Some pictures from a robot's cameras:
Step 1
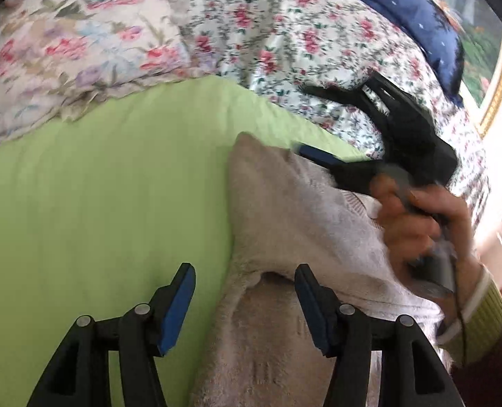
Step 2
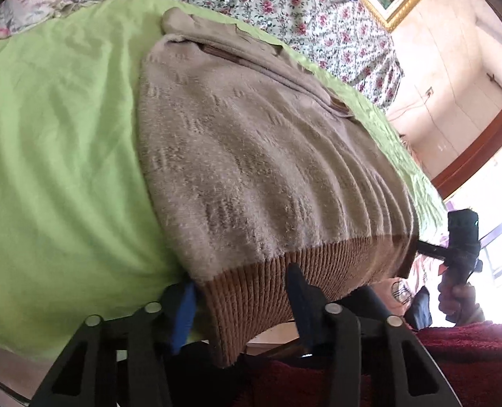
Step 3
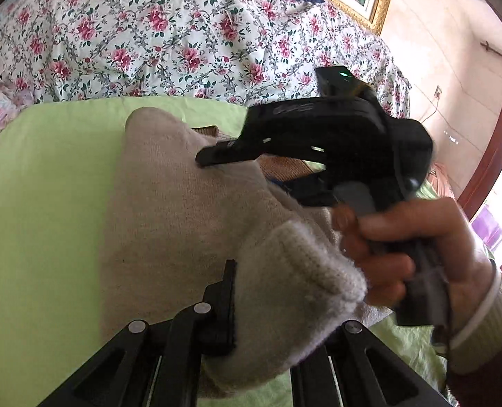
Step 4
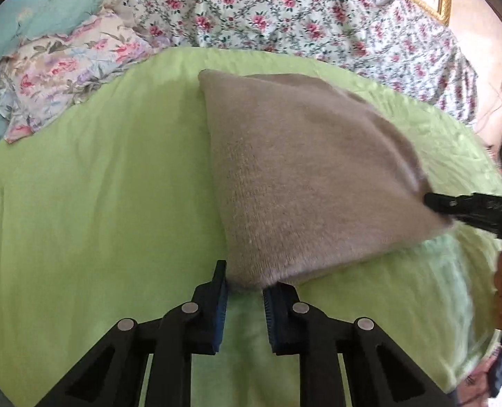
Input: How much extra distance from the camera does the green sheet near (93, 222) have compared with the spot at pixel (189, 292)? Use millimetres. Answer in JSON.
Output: {"answer_mm": 20}
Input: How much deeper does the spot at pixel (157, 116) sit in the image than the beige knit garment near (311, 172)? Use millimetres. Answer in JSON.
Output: {"answer_mm": 111}
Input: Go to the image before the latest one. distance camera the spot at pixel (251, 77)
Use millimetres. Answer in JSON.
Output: {"answer_mm": 432}
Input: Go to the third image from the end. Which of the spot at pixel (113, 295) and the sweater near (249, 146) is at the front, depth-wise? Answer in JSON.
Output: {"answer": "spot at pixel (113, 295)"}
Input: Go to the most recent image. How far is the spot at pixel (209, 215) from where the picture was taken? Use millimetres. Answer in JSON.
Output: {"answer_mm": 156}
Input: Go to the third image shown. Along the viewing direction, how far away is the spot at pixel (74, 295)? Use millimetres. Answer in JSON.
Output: {"answer_mm": 127}
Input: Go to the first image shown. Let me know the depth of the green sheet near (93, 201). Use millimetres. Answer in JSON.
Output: {"answer_mm": 140}
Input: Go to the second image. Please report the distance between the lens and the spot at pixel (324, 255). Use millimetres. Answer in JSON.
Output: {"answer_mm": 165}
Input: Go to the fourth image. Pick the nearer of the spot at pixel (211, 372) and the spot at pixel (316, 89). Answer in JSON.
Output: {"answer": "spot at pixel (211, 372)"}
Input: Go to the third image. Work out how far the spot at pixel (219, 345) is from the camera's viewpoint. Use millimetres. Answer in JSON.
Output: {"answer_mm": 61}
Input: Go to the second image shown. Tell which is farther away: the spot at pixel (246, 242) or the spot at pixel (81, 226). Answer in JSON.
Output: {"answer": "spot at pixel (246, 242)"}
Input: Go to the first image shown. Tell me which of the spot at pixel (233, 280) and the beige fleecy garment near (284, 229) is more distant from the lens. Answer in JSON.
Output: {"answer": "beige fleecy garment near (284, 229)"}
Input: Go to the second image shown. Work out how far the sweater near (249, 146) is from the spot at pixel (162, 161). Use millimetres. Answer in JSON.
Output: {"answer_mm": 72}
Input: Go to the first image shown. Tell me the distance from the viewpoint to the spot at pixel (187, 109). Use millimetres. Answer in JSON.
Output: {"answer_mm": 268}
